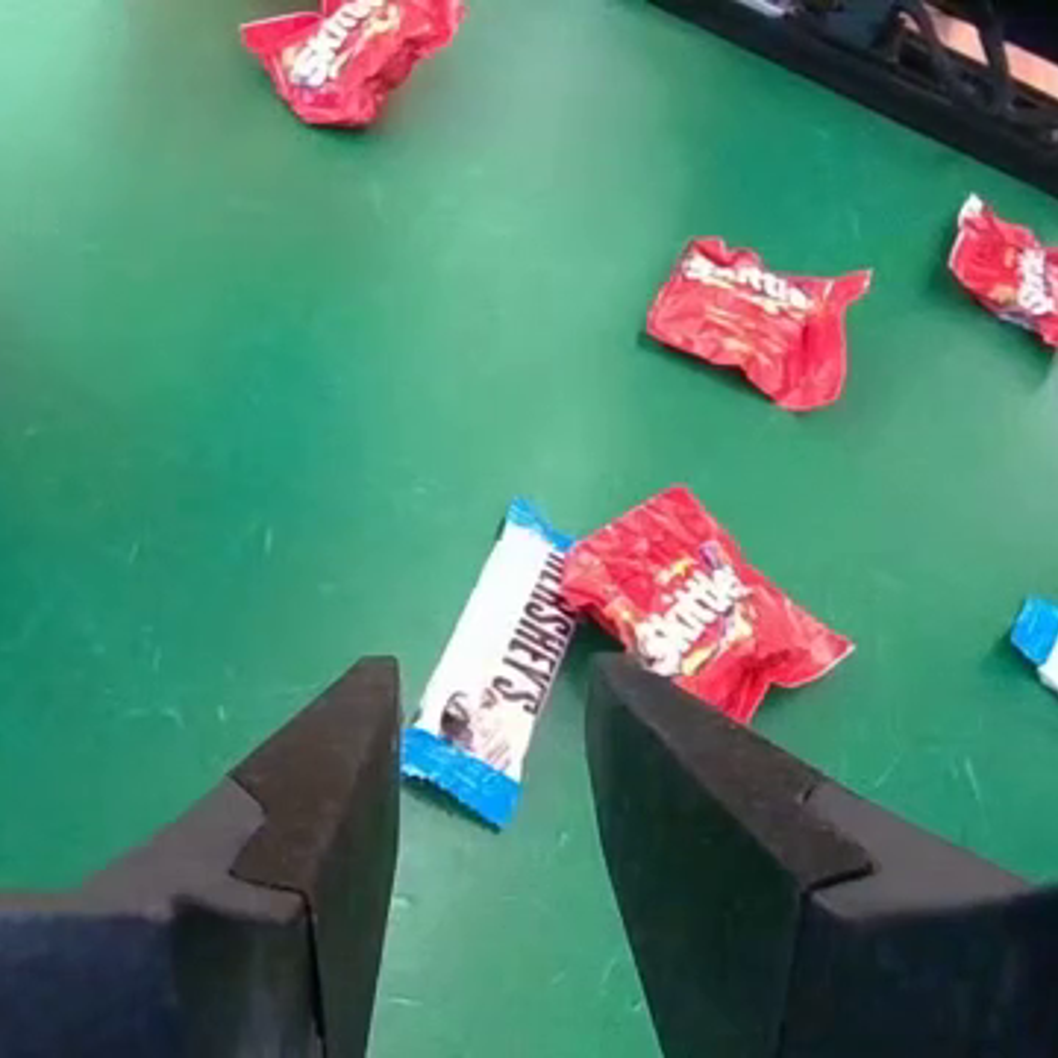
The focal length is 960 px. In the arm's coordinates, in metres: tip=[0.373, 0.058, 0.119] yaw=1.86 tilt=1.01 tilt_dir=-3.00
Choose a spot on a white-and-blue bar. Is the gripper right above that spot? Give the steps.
White-and-blue bar: pixel (498, 662)
Where the gripper would land: (331, 960)
Gap right in the image ≈ 0.039 m
Gap up in the image ≈ 0.074 m
Image right, in the arm's axes = (cos(yaw), sin(yaw)) = (cos(1.86), sin(1.86)) = (-0.285, 0.958)
Image up, in the arm's axes = (-sin(yaw), cos(yaw)) = (-0.958, -0.285)
Move = gap right * image right + gap up * image up = 0.039 * (-0.285, 0.958) + 0.074 * (-0.958, -0.285) = (-0.082, 0.016) m
Goal = tip + move = (0.373, 0.058) + (-0.082, 0.016) = (0.291, 0.074) m
Distance to move = sqrt((-0.082)^2 + 0.016^2) = 0.084 m
Lined up (within 0.02 m)? 0.084 >= 0.02, so no
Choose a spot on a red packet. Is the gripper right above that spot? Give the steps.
Red packet: pixel (706, 601)
Where the gripper would land: (331, 960)
Gap right in the image ≈ 0.099 m
Gap up in the image ≈ 0.098 m
Image right, in the arm's axes = (cos(yaw), sin(yaw)) = (cos(1.86), sin(1.86)) = (-0.285, 0.958)
Image up, in the arm's axes = (-sin(yaw), cos(yaw)) = (-0.958, -0.285)
Move = gap right * image right + gap up * image up = 0.099 * (-0.285, 0.958) + 0.098 * (-0.958, -0.285) = (-0.122, 0.067) m
Goal = tip + move = (0.373, 0.058) + (-0.122, 0.067) = (0.251, 0.125) m
Distance to move = sqrt((-0.122)^2 + 0.067^2) = 0.139 m
Lined up (within 0.02 m)? 0.139 >= 0.02, so no
